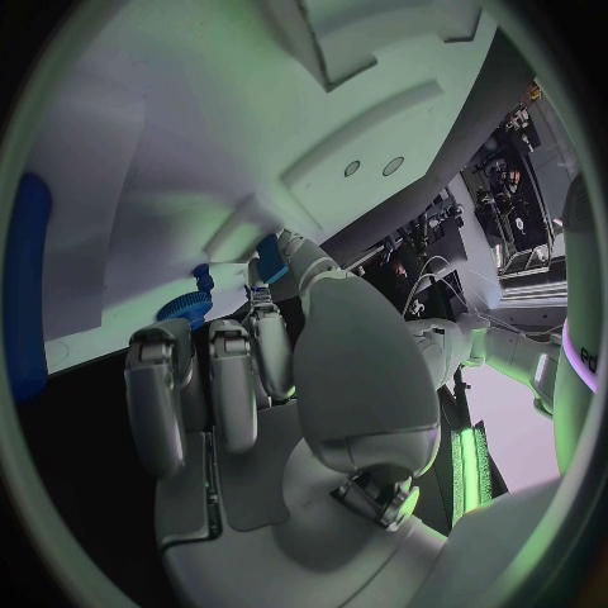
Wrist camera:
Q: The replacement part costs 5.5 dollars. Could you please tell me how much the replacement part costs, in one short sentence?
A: The replacement part costs 5.5 dollars.
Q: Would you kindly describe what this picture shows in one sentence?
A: A round, wide-angle view shows a grey robot hand reaching toward a pale surface with blue parts near its fingers, and cluttered equipment in the background.
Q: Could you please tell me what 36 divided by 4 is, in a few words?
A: It is nine.
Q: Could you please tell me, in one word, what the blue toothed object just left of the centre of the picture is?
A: Gear
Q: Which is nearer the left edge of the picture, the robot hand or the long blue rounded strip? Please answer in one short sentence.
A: The long blue rounded strip is nearer the left edge than the robot hand.
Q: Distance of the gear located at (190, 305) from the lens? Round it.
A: 0.14 m
